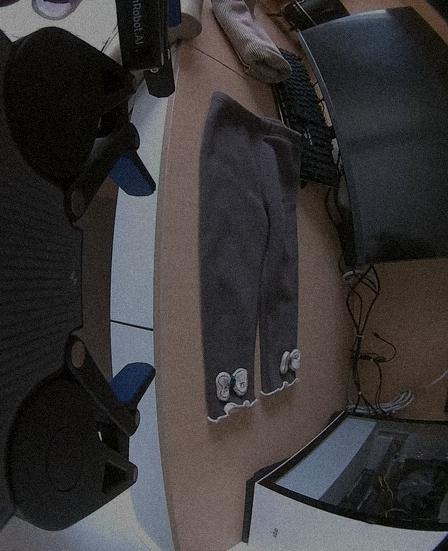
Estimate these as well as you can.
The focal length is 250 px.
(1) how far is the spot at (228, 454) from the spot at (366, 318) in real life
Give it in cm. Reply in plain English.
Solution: Between the spot at (366, 318) and the spot at (228, 454), the distance is 43.9 centimeters.
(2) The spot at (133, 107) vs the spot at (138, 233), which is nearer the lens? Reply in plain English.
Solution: Between the spot at (133, 107) and the spot at (138, 233), the lens is nearest to the spot at (138, 233).
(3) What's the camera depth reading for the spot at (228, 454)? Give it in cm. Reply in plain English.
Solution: The spot at (228, 454) appears at a camera distance of 30.6 centimeters.
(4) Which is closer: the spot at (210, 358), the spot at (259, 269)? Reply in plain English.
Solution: Looking at the spot at (210, 358) and the spot at (259, 269), what sits nearer the lens is the spot at (210, 358).
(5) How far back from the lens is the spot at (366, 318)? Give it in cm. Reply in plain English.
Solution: From the look of it, the spot at (366, 318) is 53.0 centimeters from the camera.
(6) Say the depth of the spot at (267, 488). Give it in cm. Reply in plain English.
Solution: The distance from the camera to the spot at (267, 488) is 29.2 centimeters.
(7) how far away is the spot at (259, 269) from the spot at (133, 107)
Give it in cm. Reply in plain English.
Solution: The spot at (133, 107) and the spot at (259, 269) sit about 38.4 centimeters from each other.
